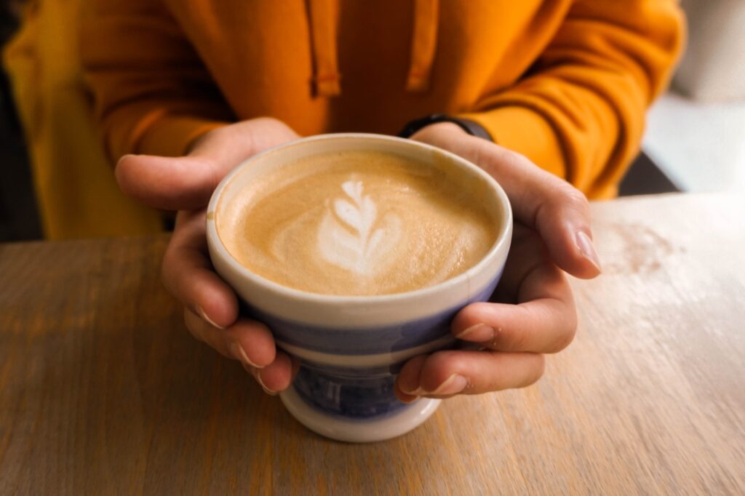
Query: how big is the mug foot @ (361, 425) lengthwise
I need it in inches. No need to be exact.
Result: 2 in
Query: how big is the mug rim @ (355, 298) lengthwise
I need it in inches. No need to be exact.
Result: 4 in
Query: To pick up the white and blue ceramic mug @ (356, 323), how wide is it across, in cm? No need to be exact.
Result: 11 cm
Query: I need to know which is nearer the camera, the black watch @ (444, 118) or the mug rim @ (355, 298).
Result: the mug rim
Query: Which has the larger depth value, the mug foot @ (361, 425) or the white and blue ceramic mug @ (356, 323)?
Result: the mug foot
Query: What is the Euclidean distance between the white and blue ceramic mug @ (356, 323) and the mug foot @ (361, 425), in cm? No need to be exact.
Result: 7 cm
